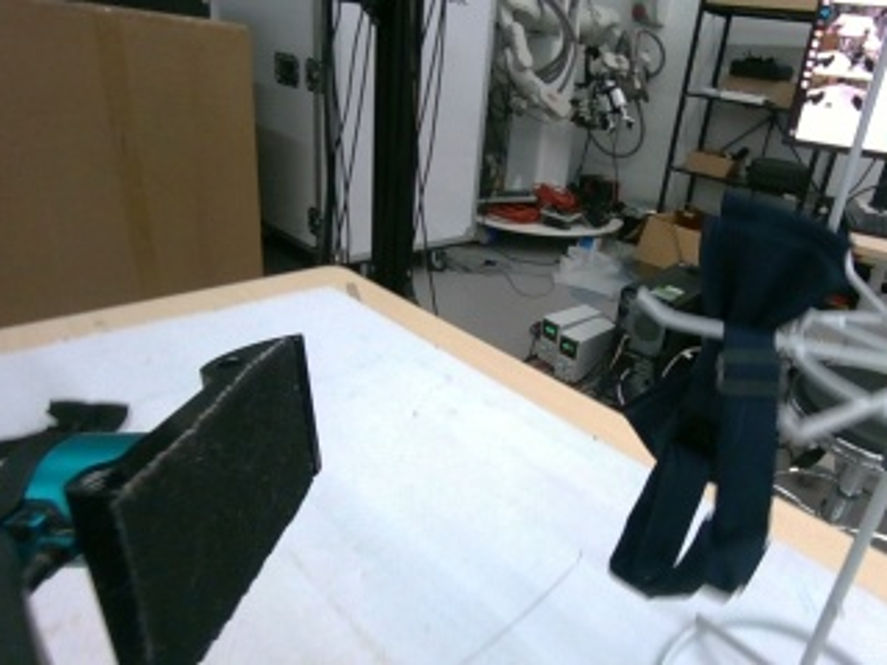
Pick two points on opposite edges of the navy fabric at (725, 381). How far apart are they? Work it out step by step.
True size ≈ 13.0 cm
Edge pixels: (660, 595), (779, 208)
Size in the image = √((779 − 660)² + (595 − 208)²) = 405 px
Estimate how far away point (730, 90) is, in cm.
296.7
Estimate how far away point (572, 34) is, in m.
2.892
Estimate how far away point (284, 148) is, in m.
2.256
